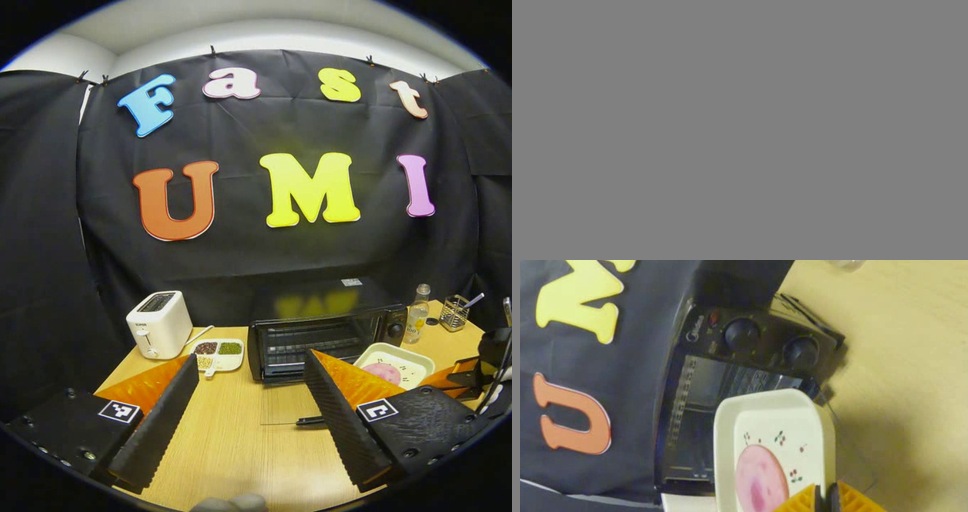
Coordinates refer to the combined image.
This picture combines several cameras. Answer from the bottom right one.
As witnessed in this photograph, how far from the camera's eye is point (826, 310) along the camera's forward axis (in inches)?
14.28

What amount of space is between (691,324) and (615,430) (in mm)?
748

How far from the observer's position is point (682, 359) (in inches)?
10.47

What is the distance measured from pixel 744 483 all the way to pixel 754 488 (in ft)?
0.056

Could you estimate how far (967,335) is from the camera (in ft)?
0.515

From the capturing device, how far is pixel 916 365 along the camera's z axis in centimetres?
20.6

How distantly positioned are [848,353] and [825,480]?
0.224 metres

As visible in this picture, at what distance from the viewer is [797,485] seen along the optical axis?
0.156 meters

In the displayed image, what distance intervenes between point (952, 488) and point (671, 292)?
0.690 meters

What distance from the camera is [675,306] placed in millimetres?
625

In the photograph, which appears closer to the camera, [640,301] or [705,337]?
[705,337]

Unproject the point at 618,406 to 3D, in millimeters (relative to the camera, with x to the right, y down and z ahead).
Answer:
(-411, 71, 761)

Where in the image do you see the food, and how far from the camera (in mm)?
(760, 483), 191 mm

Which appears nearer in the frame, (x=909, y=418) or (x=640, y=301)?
(x=909, y=418)

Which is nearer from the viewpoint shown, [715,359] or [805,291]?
[715,359]

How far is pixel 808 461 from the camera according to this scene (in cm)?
15.0

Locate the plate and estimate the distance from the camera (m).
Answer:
(780, 451), 0.177 m

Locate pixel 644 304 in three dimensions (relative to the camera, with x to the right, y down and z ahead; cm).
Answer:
(-27.1, -22.8, 60.6)

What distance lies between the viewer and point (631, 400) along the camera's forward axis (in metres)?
0.760
